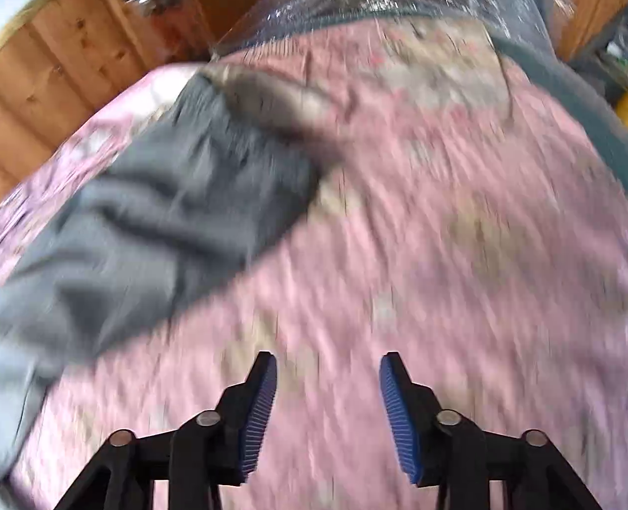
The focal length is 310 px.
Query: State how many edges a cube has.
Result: A cube has 12 edges.
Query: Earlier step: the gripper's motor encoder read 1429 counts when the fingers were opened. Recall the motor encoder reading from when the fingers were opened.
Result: 1429 counts
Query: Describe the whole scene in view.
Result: A gripper with two black fingers is held over a wrinkled pink cloth with a faded floral pattern. A piece of dark grey fabric lies on the cloth at the left. Wooden boards and some clear plastic can be seen along the top of the view.
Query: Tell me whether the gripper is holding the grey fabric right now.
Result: No, the gripper's fingers are open and the grey fabric is lying away from them.
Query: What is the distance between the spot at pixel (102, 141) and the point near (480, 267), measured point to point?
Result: 0.350 meters.
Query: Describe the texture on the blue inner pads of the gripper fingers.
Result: The blue pads are lined with fine parallel ridges.
